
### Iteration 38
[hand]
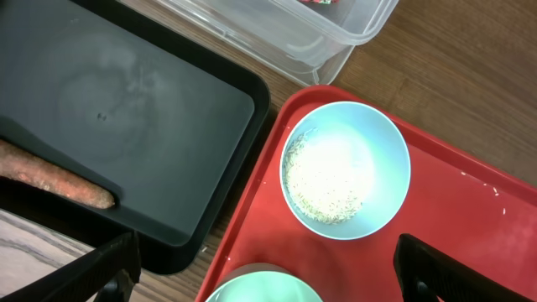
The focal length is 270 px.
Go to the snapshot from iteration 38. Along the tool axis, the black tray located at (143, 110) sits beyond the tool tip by 7 inches.

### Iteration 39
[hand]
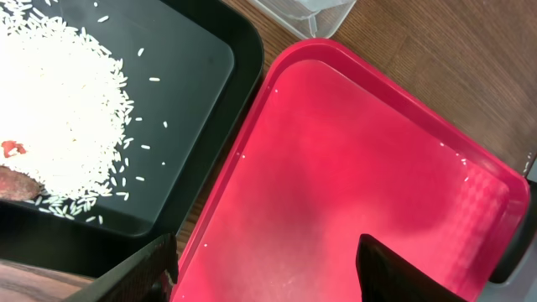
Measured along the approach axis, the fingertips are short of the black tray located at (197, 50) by 5 inches.
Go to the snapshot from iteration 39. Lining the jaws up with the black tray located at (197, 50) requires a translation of 2 inches left and 2 inches up.
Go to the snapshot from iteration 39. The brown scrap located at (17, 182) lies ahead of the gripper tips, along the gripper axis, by 3 inches.
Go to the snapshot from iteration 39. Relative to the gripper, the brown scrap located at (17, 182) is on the left.
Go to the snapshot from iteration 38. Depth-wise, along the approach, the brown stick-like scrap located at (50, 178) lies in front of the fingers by 5 inches.
